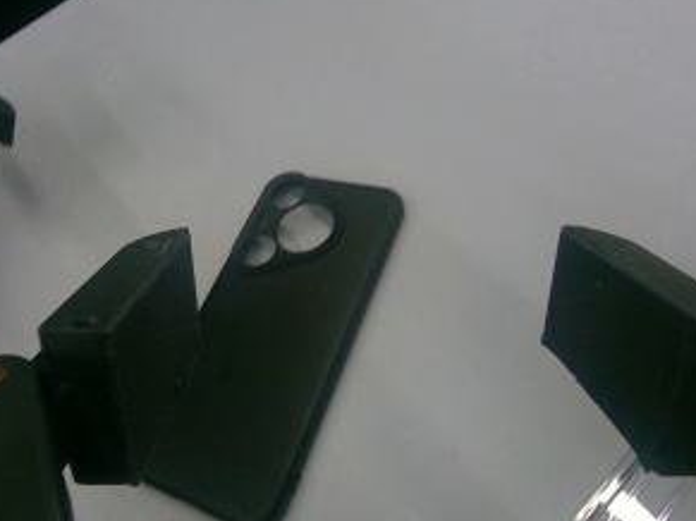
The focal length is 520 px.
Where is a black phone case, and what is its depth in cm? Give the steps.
Position in the image: (283, 311)
Opposite edges: (204, 511), (334, 182)
Apparent span = √((334 − 204)² + (511 − 182)²) = 354 px
True span ≈ 16.0 cm
Depth = focal length × true span / apparent span = 520 × 16.0 / 354 = 23.5 cm
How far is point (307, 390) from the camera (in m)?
0.210
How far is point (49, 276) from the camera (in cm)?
30.2
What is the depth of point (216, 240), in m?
0.280
